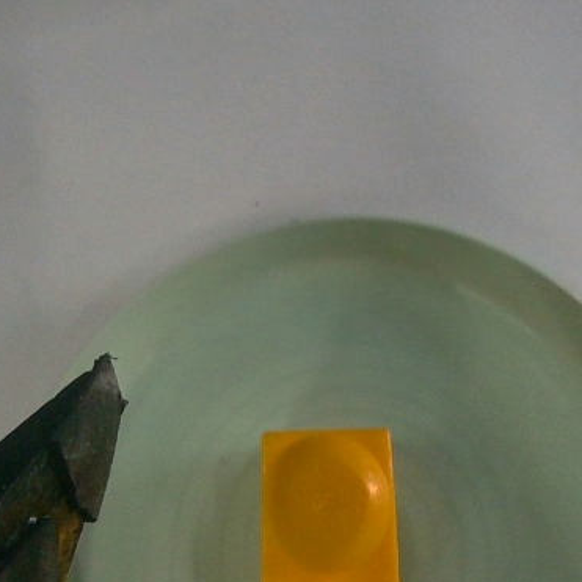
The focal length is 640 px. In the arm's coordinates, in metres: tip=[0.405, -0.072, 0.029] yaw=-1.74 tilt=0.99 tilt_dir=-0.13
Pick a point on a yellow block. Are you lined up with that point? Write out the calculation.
Yellow block: pixel (331, 515)
Spot straight below the gripper: (375, 429)
Offset right in the image ~ -0.011 m
Offset up in the image ~ -0.015 m
Image right, in the arm's axes = (cos(yaw), sin(yaw)) = (cos(-1.74), sin(-1.74)) = (-0.168, -0.986)
Image up, in the arm's axes = (-sin(yaw), cos(yaw)) = (0.986, -0.168)
Move = offset right * image right + offset up * image up = -0.011 * (-0.168, -0.986) + (-0.015) * (0.986, -0.168) = (-0.013, 0.013) m
New position = tip + move = (0.405, -0.072) + (-0.013, 0.013) = (0.392, -0.059) m
Distance to move = sqrt((-0.013)**2 + 0.013**2) = 0.018 m
Lined up (within 0.02 m)? 0.018 < 0.02, so yes
